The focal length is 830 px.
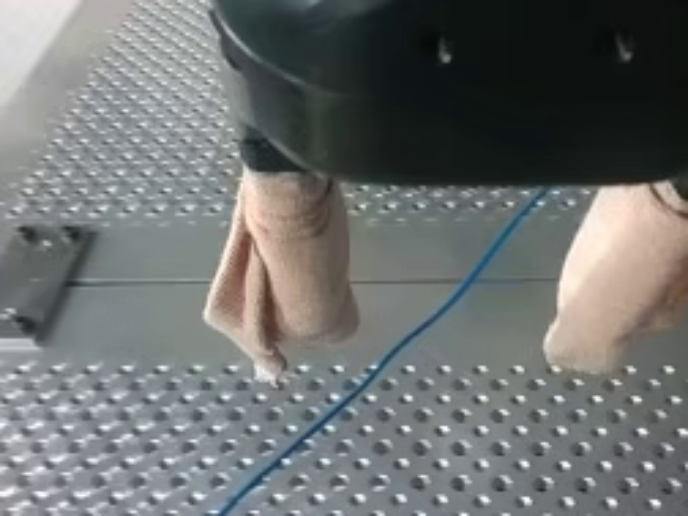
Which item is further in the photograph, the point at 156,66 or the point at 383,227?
the point at 156,66

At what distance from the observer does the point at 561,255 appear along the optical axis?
0.518m

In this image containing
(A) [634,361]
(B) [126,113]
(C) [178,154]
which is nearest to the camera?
(A) [634,361]

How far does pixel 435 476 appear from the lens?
415 millimetres

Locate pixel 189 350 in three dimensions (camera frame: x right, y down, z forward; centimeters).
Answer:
(-9.0, 5.5, 49.7)

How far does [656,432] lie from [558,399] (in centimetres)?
5.3

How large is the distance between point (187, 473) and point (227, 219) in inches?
7.93

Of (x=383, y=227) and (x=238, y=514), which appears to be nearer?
(x=238, y=514)

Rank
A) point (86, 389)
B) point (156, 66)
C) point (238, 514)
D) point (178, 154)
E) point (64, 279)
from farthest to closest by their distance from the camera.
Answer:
point (156, 66) → point (178, 154) → point (64, 279) → point (86, 389) → point (238, 514)

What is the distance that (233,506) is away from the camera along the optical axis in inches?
16.26

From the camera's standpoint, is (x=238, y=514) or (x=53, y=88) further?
(x=53, y=88)

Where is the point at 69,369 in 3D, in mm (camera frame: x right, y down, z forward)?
(-158, 65, 497)

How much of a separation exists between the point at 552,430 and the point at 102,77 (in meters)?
0.507

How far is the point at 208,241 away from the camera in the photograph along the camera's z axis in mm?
567

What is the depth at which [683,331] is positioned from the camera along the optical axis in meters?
0.462

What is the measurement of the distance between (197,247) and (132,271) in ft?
0.145

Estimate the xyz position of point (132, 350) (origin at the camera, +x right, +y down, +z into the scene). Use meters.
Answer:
(-0.124, 0.055, 0.502)

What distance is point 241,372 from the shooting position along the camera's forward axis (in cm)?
47.9

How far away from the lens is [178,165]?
0.633 m

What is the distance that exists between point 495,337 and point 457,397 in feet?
0.160

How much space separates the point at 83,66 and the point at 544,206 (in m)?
0.436

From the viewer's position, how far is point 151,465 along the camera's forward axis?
441mm

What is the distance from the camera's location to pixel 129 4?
2.737ft
